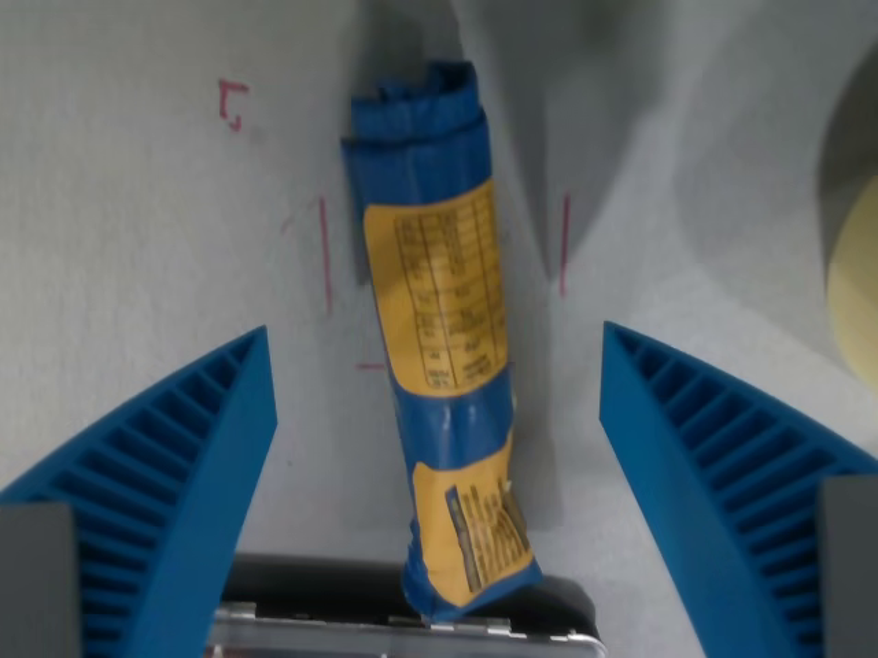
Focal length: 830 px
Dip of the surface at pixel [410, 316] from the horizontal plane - 31°
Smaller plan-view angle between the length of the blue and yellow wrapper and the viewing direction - 6°
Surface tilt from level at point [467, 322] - 19°
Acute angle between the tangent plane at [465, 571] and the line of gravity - 84°
